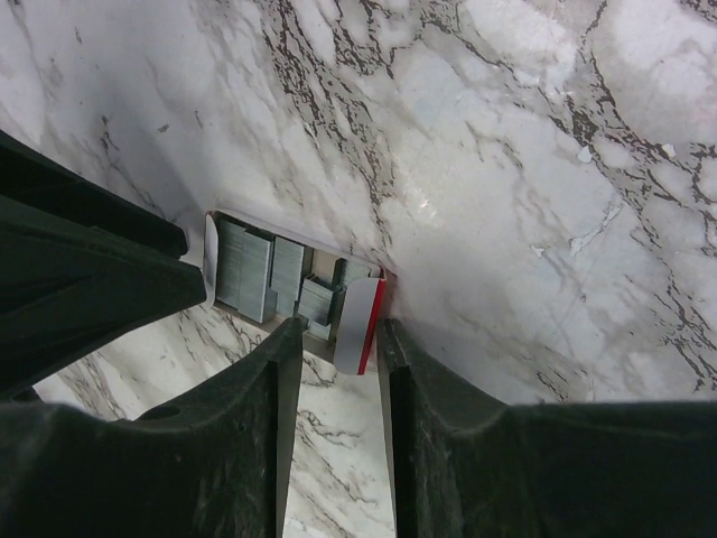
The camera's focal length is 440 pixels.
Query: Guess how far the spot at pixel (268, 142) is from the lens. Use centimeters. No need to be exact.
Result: The camera is 15 cm from the spot at pixel (268, 142).
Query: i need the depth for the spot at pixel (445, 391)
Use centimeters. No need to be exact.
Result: It's about 8 cm away.
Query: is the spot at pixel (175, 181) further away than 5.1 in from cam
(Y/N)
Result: Y
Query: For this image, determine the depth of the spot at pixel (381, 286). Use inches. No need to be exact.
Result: It's about 6 in away.
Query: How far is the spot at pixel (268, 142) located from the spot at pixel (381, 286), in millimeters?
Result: About 63 mm, straight-line.
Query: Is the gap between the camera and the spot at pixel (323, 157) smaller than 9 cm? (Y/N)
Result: N
